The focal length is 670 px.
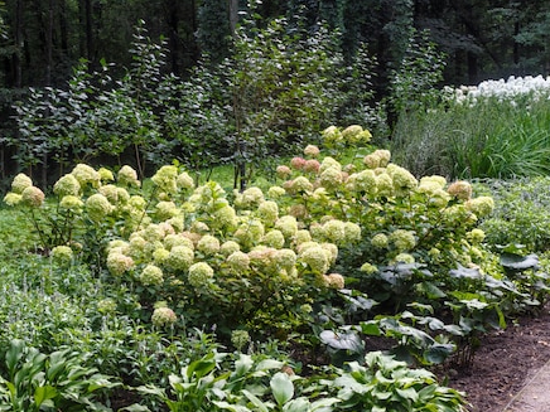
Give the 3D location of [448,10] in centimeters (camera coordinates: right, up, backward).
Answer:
(622, 702, -2444)

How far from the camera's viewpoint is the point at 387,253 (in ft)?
13.3

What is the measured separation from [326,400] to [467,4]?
24070mm

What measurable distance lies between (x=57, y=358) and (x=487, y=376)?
2251mm

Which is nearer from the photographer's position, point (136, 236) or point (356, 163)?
point (136, 236)

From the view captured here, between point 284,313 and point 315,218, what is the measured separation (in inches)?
41.2

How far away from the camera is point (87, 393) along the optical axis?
8.93 ft

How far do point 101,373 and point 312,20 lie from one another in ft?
41.2

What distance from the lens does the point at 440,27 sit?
19.9m

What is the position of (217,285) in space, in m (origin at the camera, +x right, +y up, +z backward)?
(-0.29, -0.40, -3.37)

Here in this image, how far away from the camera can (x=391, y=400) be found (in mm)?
2801

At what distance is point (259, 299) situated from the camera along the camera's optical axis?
339cm

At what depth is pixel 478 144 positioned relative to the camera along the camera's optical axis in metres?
7.74

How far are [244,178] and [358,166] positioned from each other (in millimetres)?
1581

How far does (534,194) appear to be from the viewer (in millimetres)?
6541

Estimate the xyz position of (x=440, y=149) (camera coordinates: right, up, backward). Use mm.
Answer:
(1894, 648, -7745)

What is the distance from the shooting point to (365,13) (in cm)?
1574

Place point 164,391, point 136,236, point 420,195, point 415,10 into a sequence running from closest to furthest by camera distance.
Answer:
point 164,391 → point 136,236 → point 420,195 → point 415,10

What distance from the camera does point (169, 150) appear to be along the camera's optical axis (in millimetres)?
6284

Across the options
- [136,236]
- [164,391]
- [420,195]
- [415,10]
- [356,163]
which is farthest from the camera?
[415,10]

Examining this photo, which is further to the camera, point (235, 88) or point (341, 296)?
point (235, 88)

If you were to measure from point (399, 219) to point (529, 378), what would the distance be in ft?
4.01

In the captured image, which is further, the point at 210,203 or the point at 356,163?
the point at 356,163
